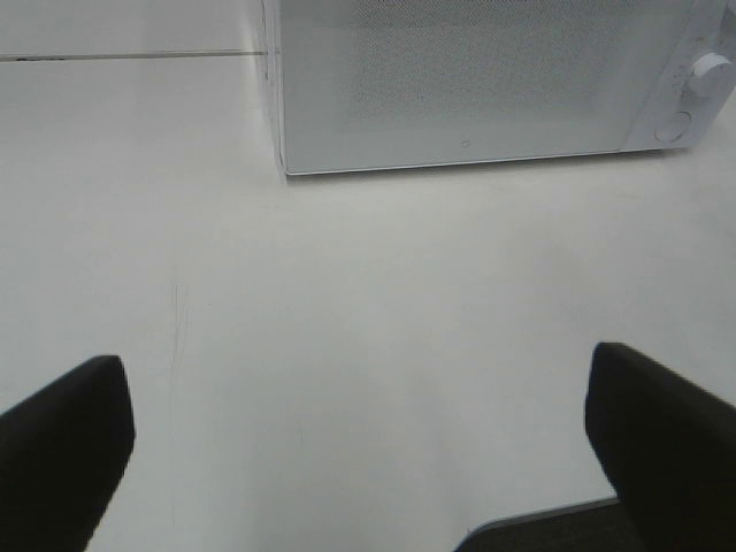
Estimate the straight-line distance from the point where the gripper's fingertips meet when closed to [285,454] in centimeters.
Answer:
27.4

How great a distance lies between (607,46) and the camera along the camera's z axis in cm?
49.5

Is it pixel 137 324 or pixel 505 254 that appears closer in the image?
pixel 137 324

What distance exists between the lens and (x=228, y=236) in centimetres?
49.7

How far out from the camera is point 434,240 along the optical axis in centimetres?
50.7

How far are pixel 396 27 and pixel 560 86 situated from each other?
0.173 m

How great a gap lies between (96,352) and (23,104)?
344 mm

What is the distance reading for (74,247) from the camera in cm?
47.7

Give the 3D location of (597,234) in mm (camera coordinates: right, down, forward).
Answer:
(213, -16, 525)

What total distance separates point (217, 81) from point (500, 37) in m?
0.341

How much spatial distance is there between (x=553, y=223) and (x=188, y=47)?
0.485 metres

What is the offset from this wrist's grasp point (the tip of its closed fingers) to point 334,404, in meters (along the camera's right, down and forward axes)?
(-0.022, 0.075, 0.275)

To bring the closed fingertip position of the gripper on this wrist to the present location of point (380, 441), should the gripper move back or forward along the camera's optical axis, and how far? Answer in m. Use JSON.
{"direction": "forward", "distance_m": 0.259}

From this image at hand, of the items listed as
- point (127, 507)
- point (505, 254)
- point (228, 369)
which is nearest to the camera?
point (127, 507)

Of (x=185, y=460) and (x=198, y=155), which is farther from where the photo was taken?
(x=198, y=155)

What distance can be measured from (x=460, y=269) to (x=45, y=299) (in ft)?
1.088

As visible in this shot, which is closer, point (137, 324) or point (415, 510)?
point (415, 510)

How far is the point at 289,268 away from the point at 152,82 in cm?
32.2

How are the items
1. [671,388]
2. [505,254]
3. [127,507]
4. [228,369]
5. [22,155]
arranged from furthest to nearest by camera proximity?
[22,155] > [505,254] > [228,369] > [127,507] > [671,388]

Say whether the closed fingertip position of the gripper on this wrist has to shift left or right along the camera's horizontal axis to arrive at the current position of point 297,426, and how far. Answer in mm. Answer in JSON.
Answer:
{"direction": "left", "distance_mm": 46}

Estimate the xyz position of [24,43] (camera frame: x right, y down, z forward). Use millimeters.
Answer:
(-410, -250, 688)

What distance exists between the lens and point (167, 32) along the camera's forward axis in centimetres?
72.4

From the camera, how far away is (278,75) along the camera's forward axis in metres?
0.456

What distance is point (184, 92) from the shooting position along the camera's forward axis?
639 mm

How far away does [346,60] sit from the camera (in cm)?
45.1

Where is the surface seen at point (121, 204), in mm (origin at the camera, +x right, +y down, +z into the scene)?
(-220, -42, 515)

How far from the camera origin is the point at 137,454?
365 millimetres
